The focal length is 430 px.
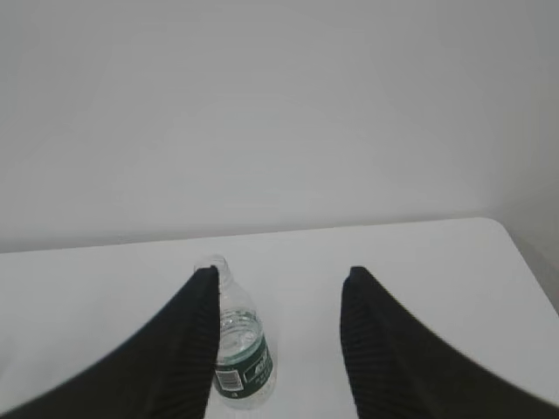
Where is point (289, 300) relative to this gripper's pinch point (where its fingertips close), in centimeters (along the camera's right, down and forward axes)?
(1.1, 11.1, 42.4)

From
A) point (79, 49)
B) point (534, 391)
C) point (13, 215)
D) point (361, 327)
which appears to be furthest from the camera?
point (13, 215)

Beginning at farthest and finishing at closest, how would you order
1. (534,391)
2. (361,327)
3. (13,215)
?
(13,215) → (534,391) → (361,327)

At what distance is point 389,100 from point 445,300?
251 millimetres

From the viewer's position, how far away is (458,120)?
0.546 metres

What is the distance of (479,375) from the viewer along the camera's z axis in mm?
70

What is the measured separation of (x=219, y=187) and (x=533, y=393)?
0.448m

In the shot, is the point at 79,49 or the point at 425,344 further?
the point at 79,49

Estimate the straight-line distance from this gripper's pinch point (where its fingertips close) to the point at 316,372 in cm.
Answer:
37.3

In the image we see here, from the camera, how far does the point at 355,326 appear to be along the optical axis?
10.2 centimetres

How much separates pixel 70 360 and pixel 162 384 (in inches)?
20.82

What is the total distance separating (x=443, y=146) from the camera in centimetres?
57.0

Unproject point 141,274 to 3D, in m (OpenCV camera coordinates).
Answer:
(-0.203, 0.118, 0.625)

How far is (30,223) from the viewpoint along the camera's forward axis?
705mm

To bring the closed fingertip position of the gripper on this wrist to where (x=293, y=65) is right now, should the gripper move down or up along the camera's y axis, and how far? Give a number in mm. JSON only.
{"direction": "up", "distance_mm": 179}

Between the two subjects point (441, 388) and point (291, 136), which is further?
point (291, 136)

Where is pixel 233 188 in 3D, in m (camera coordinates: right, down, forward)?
(-0.071, -0.008, 0.638)

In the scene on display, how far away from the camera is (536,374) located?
16.43 inches

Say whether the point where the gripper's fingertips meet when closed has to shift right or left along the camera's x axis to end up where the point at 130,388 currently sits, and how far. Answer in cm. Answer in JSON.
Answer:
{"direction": "left", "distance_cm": 2.2}

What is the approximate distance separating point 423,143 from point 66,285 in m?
0.541

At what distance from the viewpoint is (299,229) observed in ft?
2.231

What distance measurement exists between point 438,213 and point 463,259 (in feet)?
0.316

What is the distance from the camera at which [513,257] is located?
55.2cm

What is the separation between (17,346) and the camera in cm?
54.2

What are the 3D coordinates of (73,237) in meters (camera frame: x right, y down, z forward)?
(-0.347, 0.074, 0.720)

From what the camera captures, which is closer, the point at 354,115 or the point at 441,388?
the point at 441,388

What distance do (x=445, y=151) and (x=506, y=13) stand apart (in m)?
0.178
